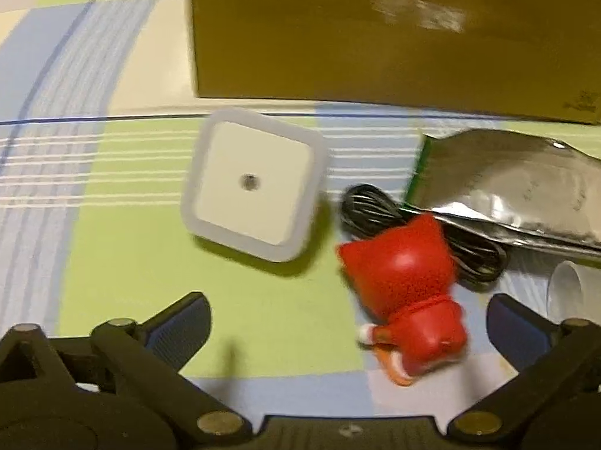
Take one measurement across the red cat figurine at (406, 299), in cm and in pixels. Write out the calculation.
True size: about 6.8 cm
Edge pixels: (381, 233), (432, 367)
Apparent size = sqrt((432 - 381)^2 + (367 - 233)^2) = 143 px
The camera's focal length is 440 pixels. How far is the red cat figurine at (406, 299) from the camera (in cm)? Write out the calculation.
Depth = focal length * true size / apparent size = 440 * 6.8 / 143 = 20.9 cm
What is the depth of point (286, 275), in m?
0.231
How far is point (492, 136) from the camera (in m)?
0.273
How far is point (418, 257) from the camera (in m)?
0.199
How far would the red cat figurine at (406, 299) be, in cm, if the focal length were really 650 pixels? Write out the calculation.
Depth = focal length * true size / apparent size = 650 * 6.8 / 143 = 30.9 cm
